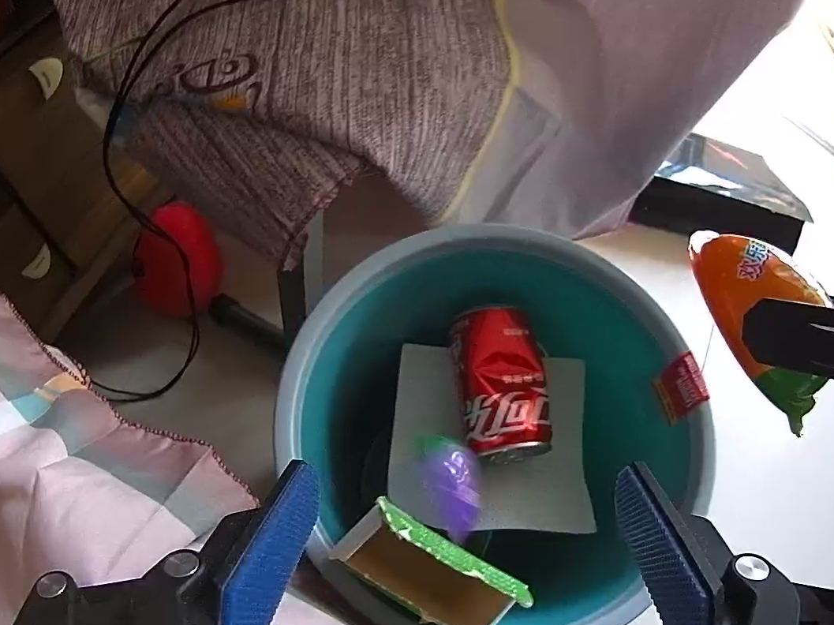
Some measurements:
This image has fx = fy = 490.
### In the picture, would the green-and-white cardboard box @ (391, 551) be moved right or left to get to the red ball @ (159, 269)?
left

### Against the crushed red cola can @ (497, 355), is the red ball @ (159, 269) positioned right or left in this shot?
left

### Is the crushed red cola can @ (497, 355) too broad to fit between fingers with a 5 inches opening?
no

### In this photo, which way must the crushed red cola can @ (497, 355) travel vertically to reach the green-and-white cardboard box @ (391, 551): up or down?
down

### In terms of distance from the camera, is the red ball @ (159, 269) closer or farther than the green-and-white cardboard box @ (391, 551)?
farther

